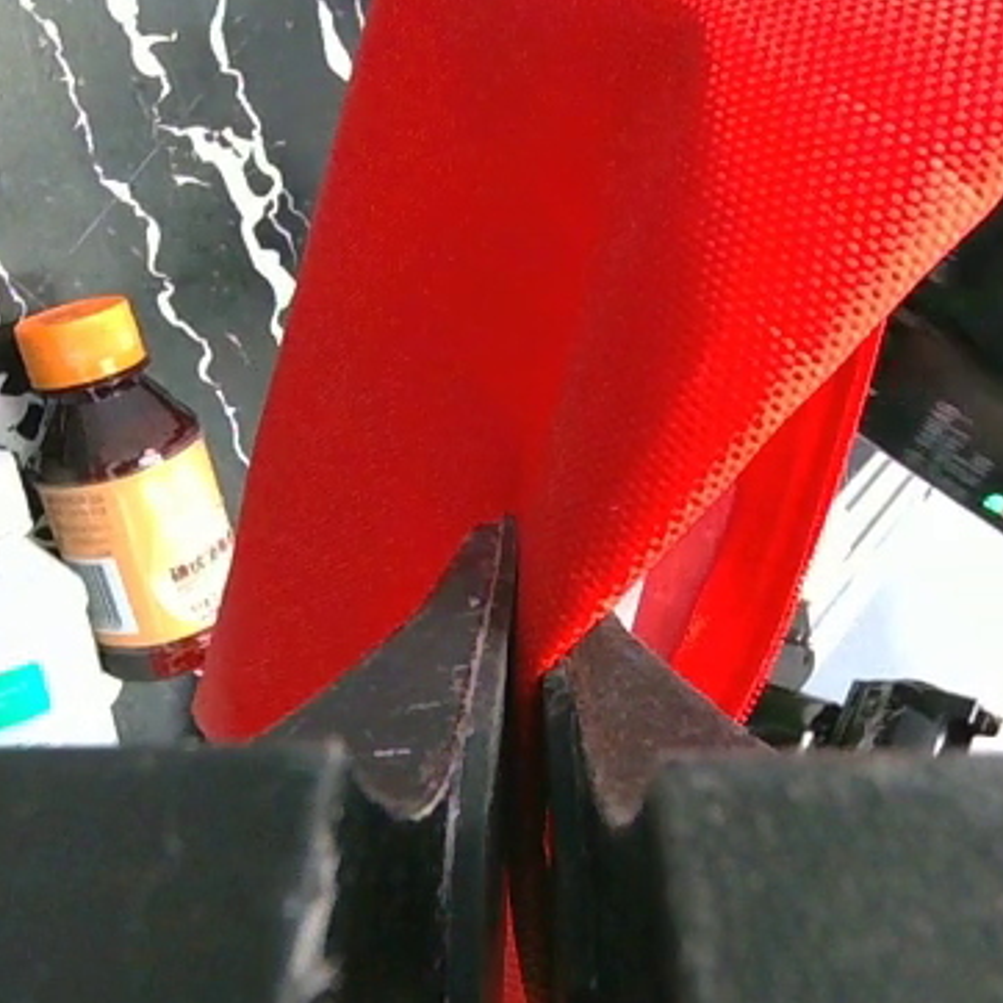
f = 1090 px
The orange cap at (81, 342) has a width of 2.8 cm.
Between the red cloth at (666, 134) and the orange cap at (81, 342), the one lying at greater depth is the orange cap.
